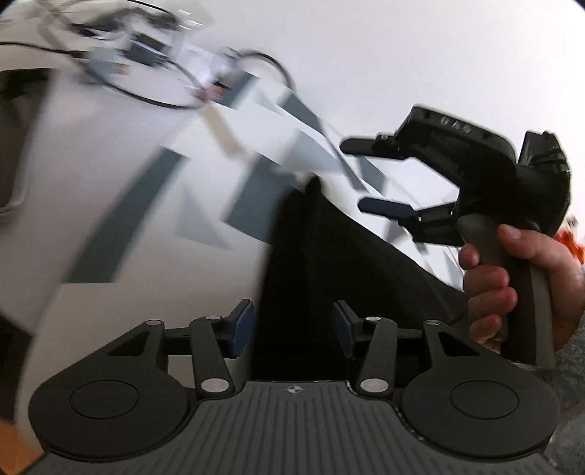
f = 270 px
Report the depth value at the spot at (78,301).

11.6 centimeters.

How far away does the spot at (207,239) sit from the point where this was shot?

21.2 centimeters.

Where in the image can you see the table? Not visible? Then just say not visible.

(121,234)

